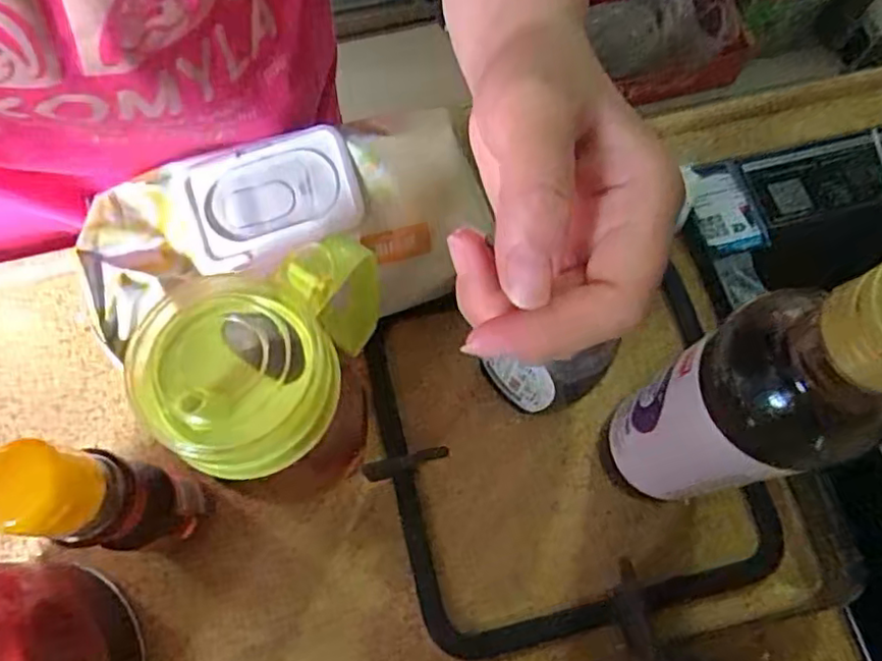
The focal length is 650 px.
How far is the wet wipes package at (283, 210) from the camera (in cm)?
38.5
